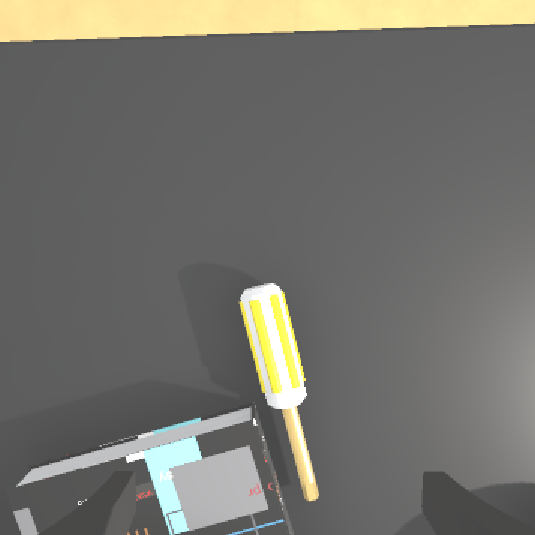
whats the distance gripper tips -> the book seen at (185, 508)
12.9 cm
Would the gripper still be short of the screwdriver seen at (279, 367) after advancing 7 cm in the direction it points?
yes
Sideways, where's the screwdriver seen at (279, 367) compared to the fingertips?
right: 0.7 cm
How far should the end effector advance along its axis to be level with point (107, 111)?
13.8 cm
Report the distance point (405, 110) lies ahead of the fingertips along the gripper's heading.
13.8 cm
What's the left-right and up-down distance between where the gripper is pointing and point (107, 111)?
left: 7.9 cm and up: 13.5 cm
How far left or right should I steer the arm to line up with point (351, 159)?
right: 4.4 cm
So is point (405, 110) left of the fingers, or right of them?
right
